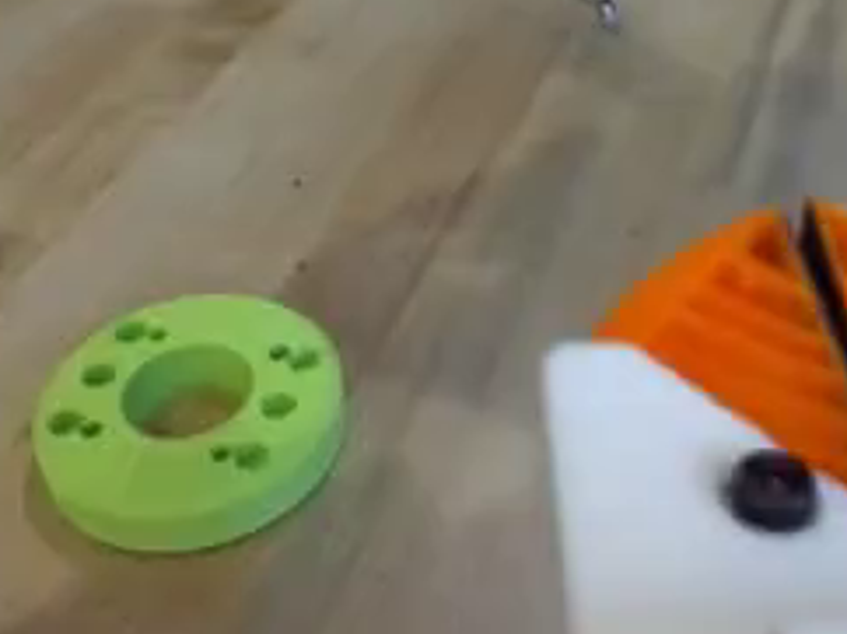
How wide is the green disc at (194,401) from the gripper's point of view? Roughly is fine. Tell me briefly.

84 millimetres

